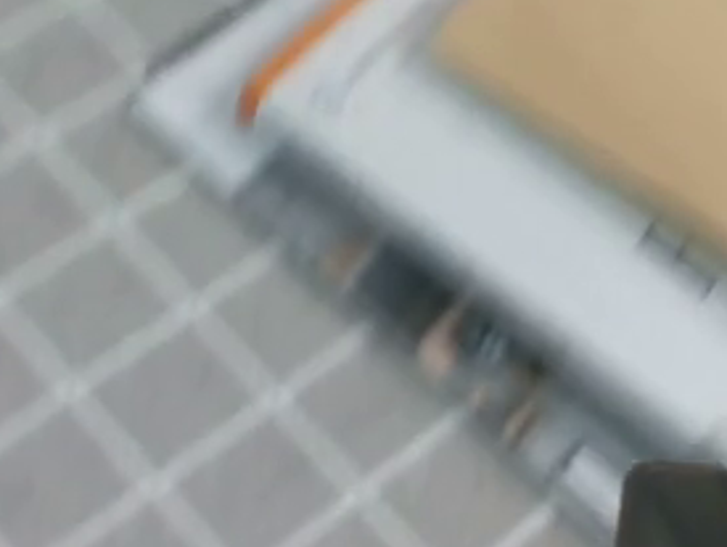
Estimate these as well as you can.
Estimate how far from the lens the surface at (9, 196) is. 48.8 cm
How far is the surface at (178, 278) from where the picture was taken? 48.9 cm
Depth reading at the surface at (236, 368)? 48.0 cm
